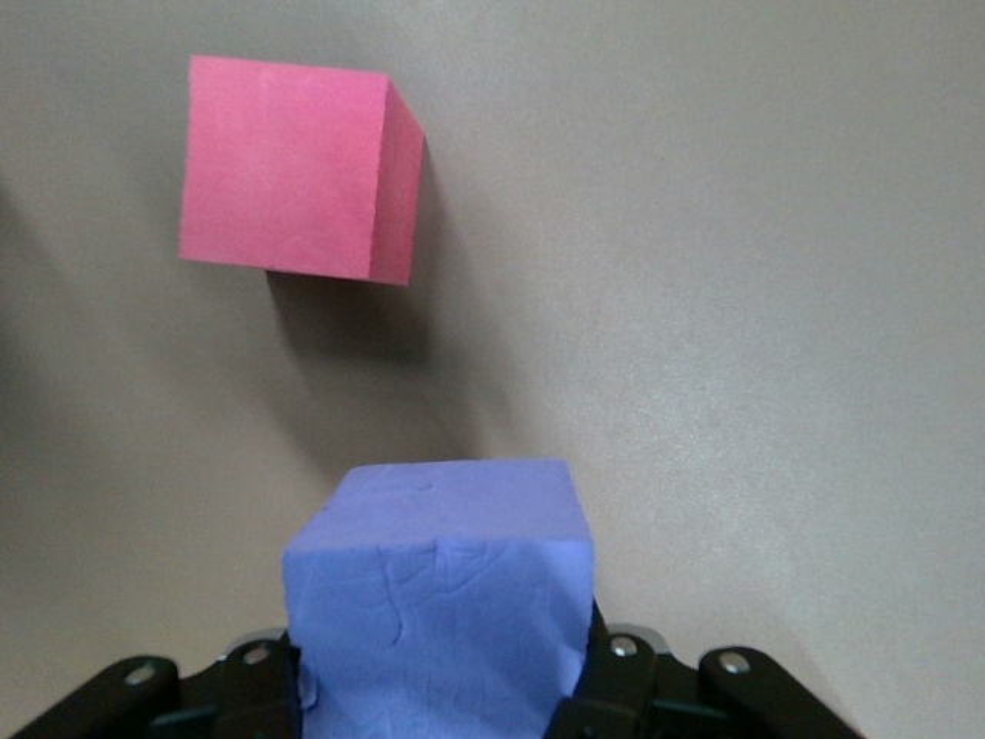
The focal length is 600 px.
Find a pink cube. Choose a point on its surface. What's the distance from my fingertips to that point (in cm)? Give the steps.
Where the fingertips would meet: at (456, 588), depth ≈ 16.4 cm
Pink cube: at (302, 168), depth ≈ 17.3 cm
Ahead = object depth - fingertip depth = 17.3 - 16.4 = 0.9 cm
Right of the fingertips ≈ -4.6 cm
Down from the fingertips ≈ -11.9 cm
Distance = √(ahead² + right² + down²) = √(0.9² + (-4.6)² + (-11.9)²) = 12.8 cm
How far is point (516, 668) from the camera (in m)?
0.117
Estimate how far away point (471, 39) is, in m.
0.221
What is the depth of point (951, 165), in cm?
21.8
